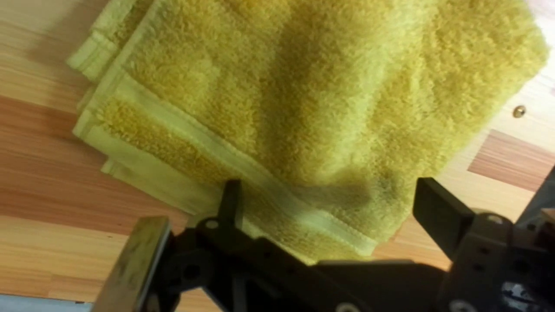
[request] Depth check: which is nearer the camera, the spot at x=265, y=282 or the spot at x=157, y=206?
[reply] spot at x=265, y=282
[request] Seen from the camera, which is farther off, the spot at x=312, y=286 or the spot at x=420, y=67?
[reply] spot at x=420, y=67
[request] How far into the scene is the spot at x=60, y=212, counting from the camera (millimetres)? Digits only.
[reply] 157
